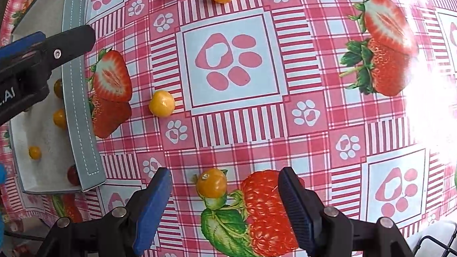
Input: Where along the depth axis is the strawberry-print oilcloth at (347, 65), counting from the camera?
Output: Depth: 127 millimetres.
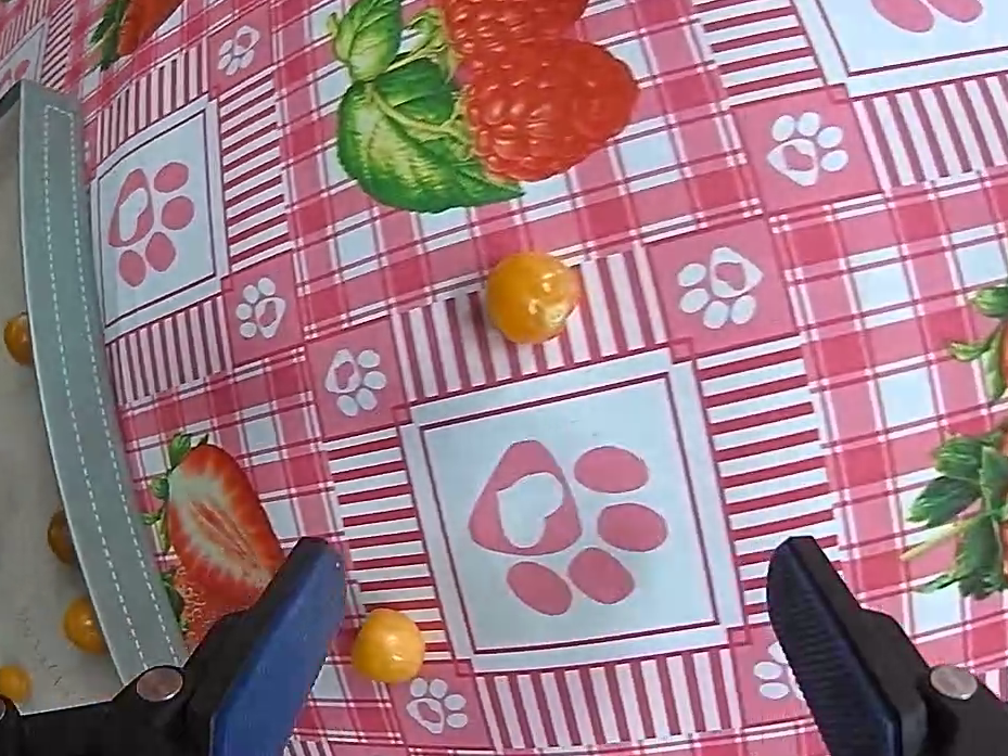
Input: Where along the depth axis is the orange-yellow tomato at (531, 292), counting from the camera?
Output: Depth: 146 millimetres.
